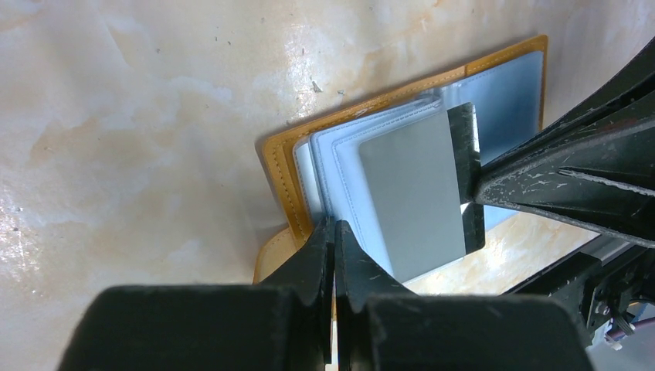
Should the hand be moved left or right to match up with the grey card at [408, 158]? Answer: right
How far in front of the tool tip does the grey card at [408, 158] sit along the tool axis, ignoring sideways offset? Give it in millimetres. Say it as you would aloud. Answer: twenty-three millimetres
